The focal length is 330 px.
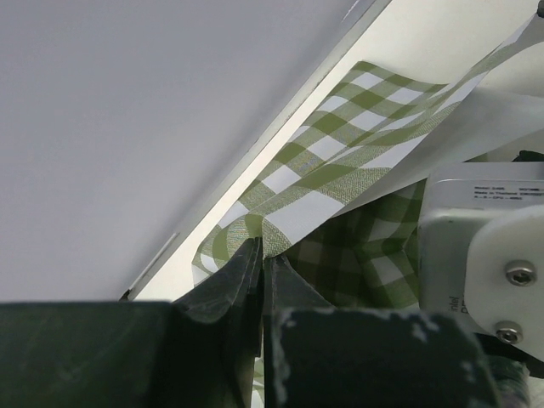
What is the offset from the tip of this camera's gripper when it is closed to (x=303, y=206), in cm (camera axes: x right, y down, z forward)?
(1.9, -1.7, 1.6)

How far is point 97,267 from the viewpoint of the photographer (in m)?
0.547

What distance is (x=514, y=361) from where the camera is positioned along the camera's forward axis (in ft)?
0.272

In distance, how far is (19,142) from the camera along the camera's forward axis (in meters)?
0.327

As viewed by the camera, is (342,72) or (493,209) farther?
(342,72)

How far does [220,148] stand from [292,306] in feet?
1.425

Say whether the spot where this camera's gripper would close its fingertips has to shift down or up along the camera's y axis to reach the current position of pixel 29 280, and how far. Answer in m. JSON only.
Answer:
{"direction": "down", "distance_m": 0.087}

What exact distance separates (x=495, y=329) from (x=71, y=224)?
488 mm

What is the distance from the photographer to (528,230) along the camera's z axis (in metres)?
0.078

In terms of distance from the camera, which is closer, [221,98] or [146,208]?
[221,98]

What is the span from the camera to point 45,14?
10.29 inches

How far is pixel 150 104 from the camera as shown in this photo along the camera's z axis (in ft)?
1.218

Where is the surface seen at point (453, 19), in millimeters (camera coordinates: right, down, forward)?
(184, -195, 340)

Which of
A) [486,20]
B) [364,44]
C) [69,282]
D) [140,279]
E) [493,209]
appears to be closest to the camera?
[493,209]

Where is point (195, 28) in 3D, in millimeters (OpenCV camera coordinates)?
(-79, -180, 333)

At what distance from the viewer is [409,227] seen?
0.315 meters

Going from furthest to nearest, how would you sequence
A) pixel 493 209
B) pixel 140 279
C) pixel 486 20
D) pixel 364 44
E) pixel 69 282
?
pixel 140 279
pixel 69 282
pixel 364 44
pixel 486 20
pixel 493 209

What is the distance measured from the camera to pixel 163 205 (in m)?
0.518

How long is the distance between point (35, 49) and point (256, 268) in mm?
297

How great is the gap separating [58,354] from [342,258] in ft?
1.046

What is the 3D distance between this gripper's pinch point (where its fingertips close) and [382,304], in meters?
0.197

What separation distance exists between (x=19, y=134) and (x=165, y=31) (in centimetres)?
17.2

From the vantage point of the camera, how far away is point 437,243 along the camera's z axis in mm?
97

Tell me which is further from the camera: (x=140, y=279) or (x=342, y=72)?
(x=140, y=279)

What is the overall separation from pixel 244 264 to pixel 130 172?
37.4cm

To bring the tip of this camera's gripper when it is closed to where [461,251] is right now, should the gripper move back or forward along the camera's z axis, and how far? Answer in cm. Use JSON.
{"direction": "back", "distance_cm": 5.7}

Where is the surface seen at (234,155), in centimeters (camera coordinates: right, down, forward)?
(-6.0, -8.0, 50.3)
